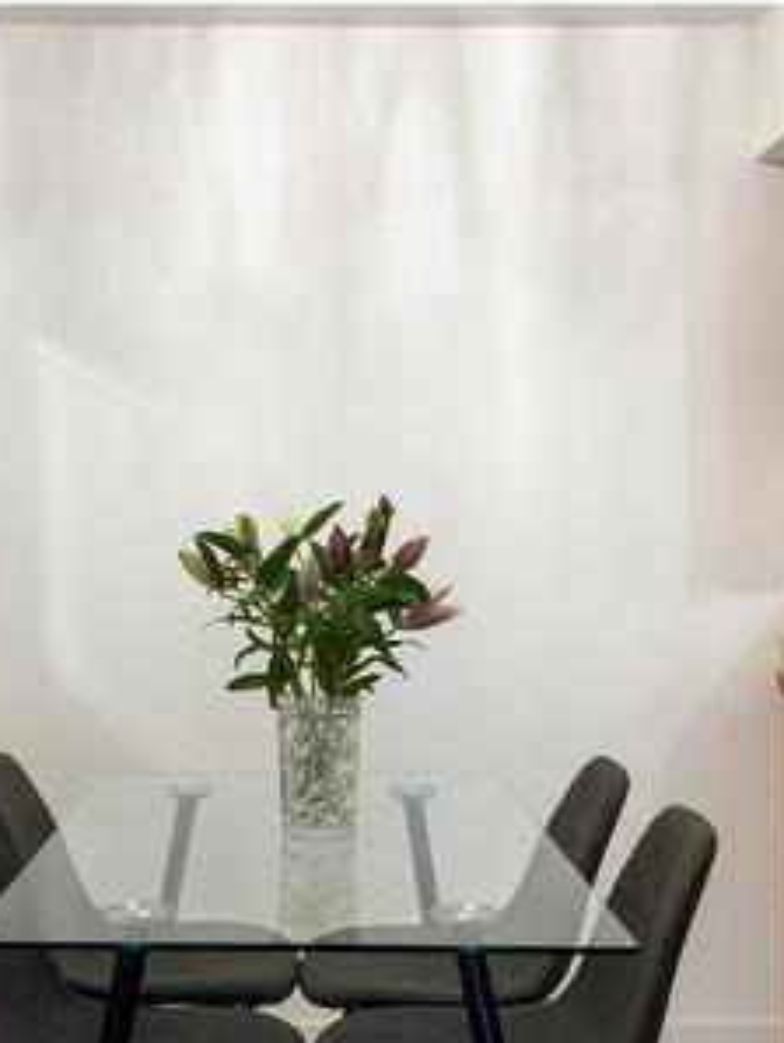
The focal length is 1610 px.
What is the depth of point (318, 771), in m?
2.428
